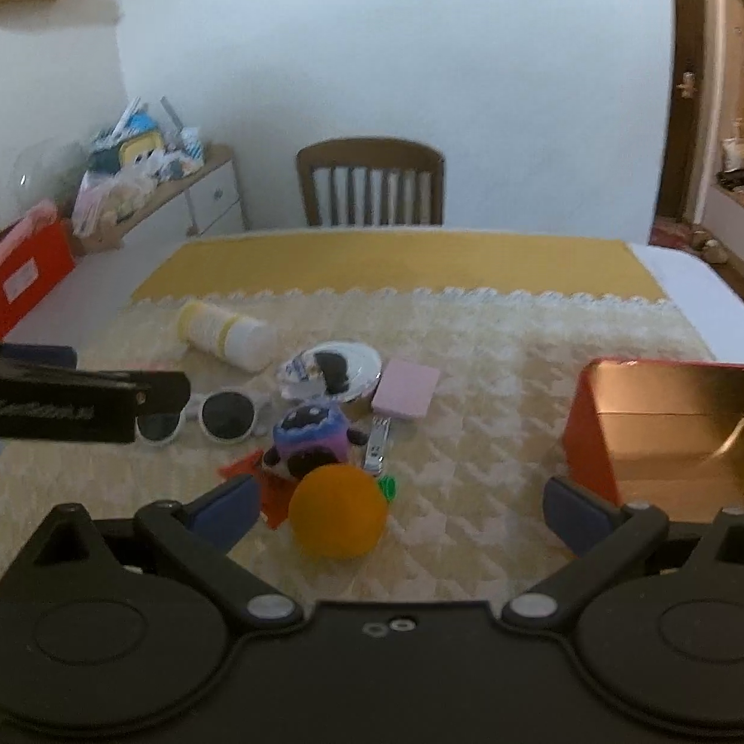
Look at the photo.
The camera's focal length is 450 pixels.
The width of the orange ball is 53 millimetres.
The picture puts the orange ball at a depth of 223 millimetres.
